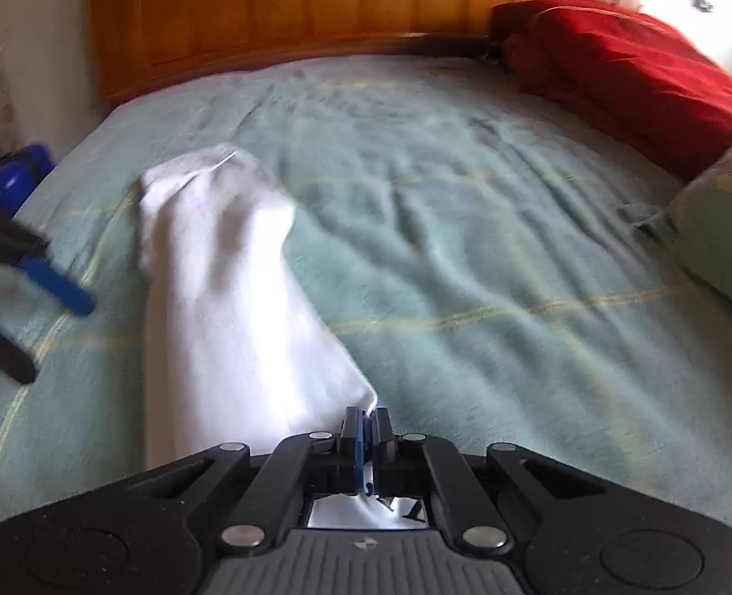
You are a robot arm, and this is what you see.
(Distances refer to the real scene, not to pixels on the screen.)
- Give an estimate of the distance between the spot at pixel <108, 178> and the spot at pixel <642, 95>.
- They're about 64.1 cm apart.
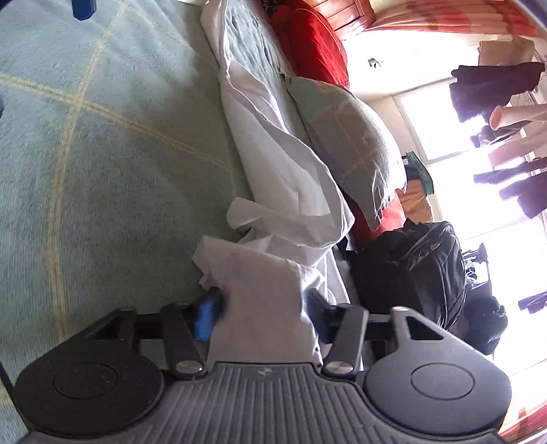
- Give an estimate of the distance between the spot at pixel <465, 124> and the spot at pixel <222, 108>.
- They're about 253.4 cm apart.
